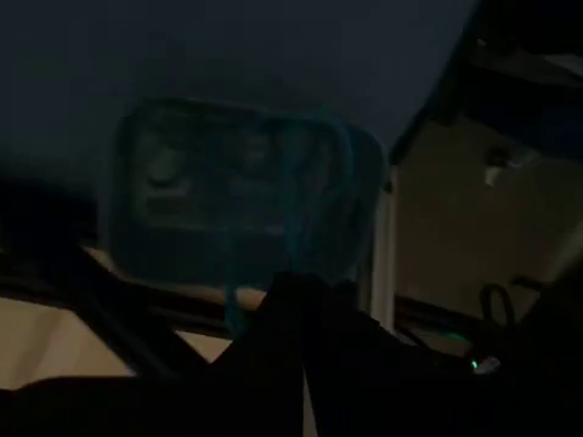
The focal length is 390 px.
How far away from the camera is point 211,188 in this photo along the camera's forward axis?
254mm

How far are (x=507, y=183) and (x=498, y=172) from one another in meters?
0.069

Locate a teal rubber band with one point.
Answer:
[232,291]

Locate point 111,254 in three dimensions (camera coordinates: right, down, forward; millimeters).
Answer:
(-94, 19, 198)

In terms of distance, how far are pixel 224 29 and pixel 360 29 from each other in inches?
3.31

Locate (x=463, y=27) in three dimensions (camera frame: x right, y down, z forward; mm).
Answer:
(112, -125, 264)

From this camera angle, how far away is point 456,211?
4.689ft

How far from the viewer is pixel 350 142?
0.237m

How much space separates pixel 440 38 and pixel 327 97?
0.273 feet

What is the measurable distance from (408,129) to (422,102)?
0.065ft

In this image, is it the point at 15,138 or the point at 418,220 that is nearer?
the point at 15,138

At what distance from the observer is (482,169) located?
1.360m

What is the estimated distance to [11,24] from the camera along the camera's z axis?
188 millimetres

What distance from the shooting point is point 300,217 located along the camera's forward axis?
27.2cm

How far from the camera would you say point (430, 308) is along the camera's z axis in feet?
1.306

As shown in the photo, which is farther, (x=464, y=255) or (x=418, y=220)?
(x=464, y=255)

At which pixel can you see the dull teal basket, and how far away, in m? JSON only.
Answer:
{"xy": [238, 193], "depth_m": 0.259}

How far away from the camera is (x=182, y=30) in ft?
0.705

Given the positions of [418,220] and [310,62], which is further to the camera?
[418,220]
